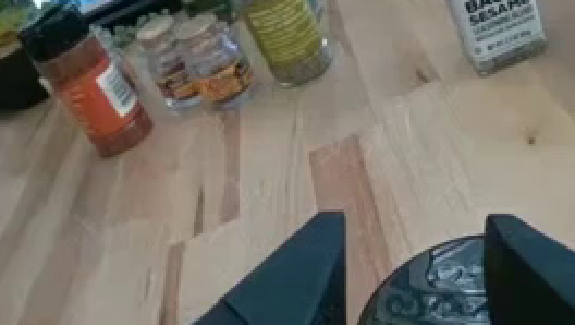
- is the spot at pixel (360, 86) more distant from the lens than the spot at pixel (5, 182)
A. Yes
B. No
- B
- is the spot at pixel (197, 116) more distant from the lens than the spot at pixel (460, 195)
A. Yes
B. No
- A
- is the spot at pixel (179, 158) more distant from the lens than the spot at pixel (539, 131)
A. No
B. Yes
- B
- I want to know how far the spot at pixel (112, 295) is from the camera.
A. 84 centimeters
B. 57 centimeters
C. 38 centimeters
- C
- How far is the spot at pixel (460, 195) away from the spot at pixel (5, 182)?
A. 57 centimeters
B. 26 centimeters
C. 38 centimeters
D. 17 centimeters
- C
